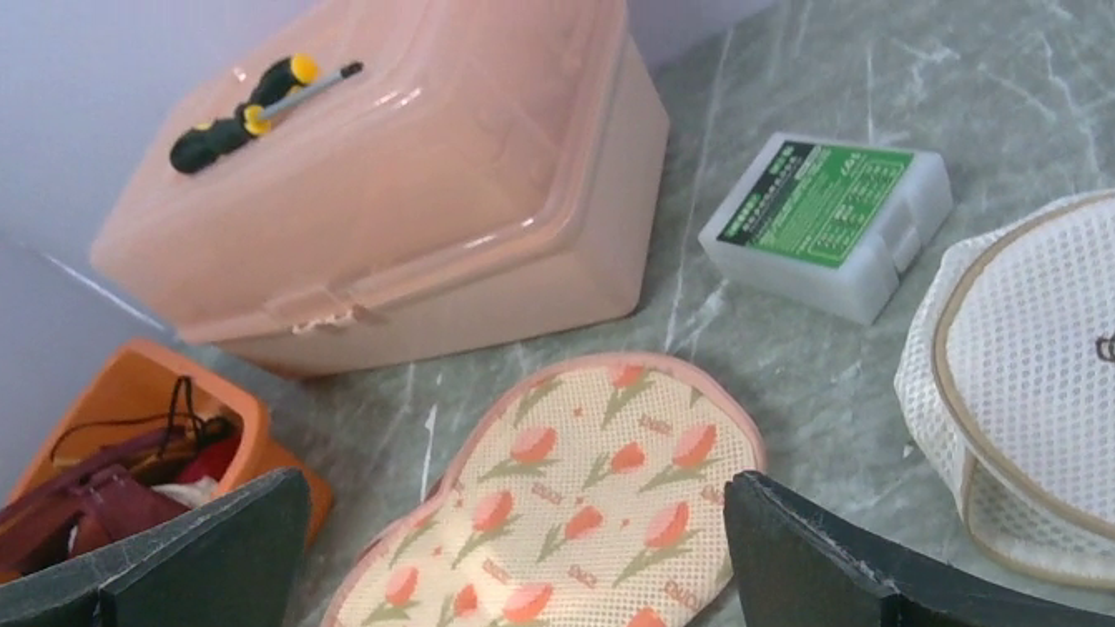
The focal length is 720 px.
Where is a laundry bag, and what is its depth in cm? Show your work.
Pixel: (1065, 383)
Endpoints: (1064, 200), (1064, 581)
Size in the image = 581 − 200 = 381 px
Actual size ≈ 16.1 cm
Distance = focal length × actual size / size in the image = 720 × 16.1 / 381 = 30.4 cm
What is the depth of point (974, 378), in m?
0.295
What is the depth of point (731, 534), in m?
0.143
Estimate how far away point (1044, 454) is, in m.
0.272
